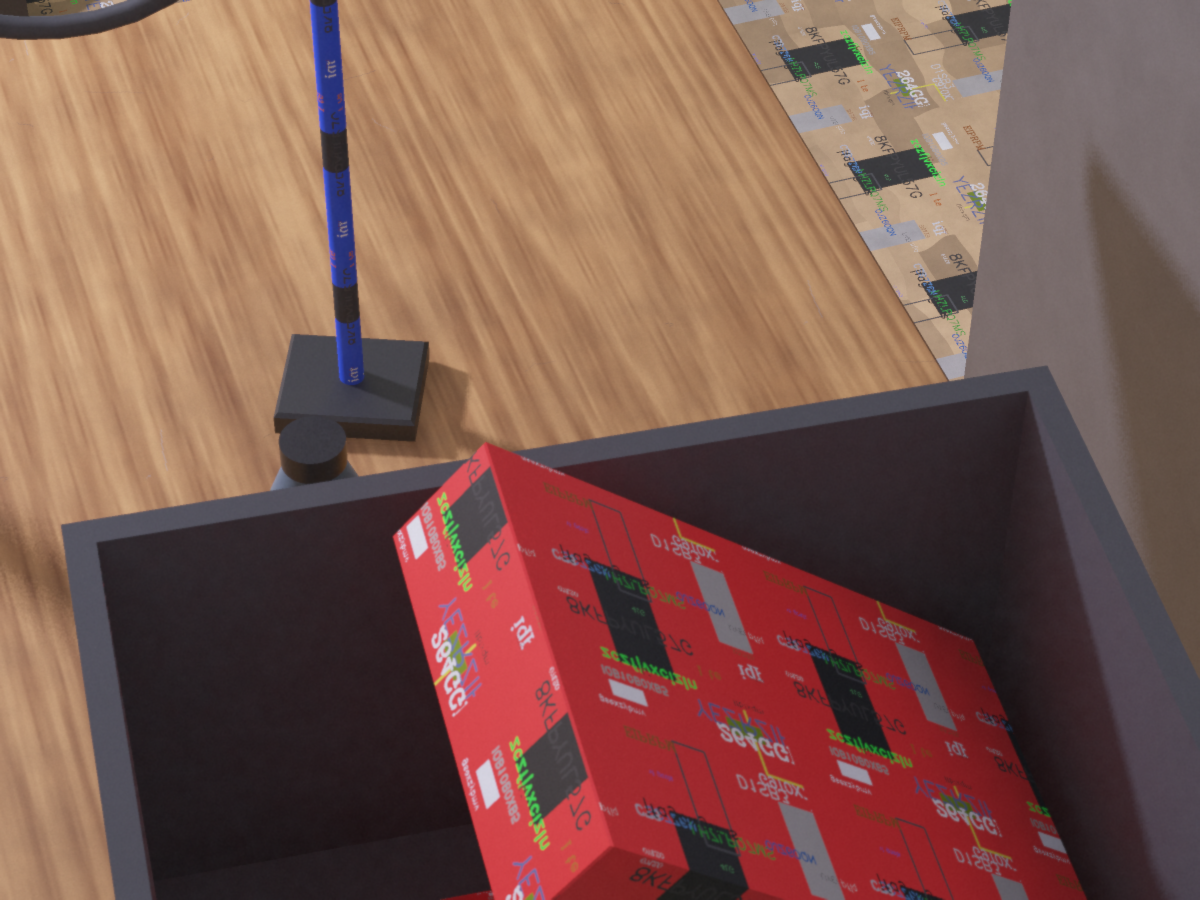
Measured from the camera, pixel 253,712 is 4.1 feet away.
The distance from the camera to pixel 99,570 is 3.7 feet.
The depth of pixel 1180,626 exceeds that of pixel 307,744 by 2.3 feet.
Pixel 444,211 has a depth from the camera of 5.3 feet.
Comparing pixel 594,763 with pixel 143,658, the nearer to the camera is pixel 594,763.
